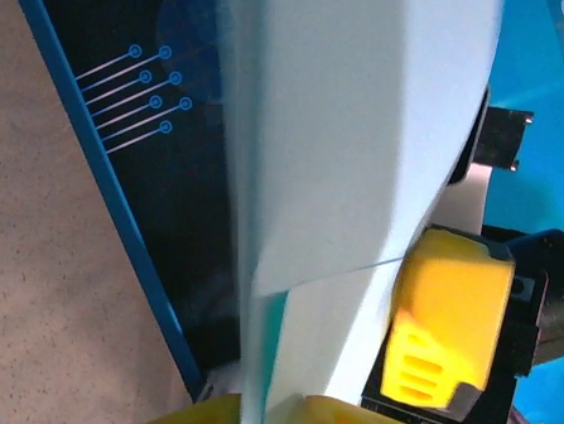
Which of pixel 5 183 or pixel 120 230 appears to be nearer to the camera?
pixel 5 183

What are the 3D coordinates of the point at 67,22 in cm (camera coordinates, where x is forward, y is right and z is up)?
(69.9, -30.4, 26.8)

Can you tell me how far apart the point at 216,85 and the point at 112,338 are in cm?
36.2

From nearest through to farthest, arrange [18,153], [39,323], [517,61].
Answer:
[39,323] → [18,153] → [517,61]

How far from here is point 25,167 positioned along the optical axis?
500 millimetres

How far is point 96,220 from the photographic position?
595 mm

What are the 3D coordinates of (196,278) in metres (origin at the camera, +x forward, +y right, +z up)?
(0.720, -0.127, -0.098)

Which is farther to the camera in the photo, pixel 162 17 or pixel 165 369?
pixel 162 17

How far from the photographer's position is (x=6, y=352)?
38.3 centimetres

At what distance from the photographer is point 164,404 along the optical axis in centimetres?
58.6

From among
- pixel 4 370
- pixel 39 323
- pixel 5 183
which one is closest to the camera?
pixel 4 370

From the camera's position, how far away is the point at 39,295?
447 mm

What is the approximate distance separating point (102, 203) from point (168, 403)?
265mm

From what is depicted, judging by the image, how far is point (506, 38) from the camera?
578 mm

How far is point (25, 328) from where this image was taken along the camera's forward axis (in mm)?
414

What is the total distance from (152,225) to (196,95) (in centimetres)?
19.7

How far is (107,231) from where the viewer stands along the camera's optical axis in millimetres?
612

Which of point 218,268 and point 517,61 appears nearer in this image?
point 517,61

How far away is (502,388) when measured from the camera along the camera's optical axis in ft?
0.557

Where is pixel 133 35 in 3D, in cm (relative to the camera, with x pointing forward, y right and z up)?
(69.0, -20.7, 24.4)

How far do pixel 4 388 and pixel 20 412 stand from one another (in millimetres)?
25

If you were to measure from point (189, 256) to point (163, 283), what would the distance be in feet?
0.195

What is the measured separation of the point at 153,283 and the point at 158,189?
5.31 inches
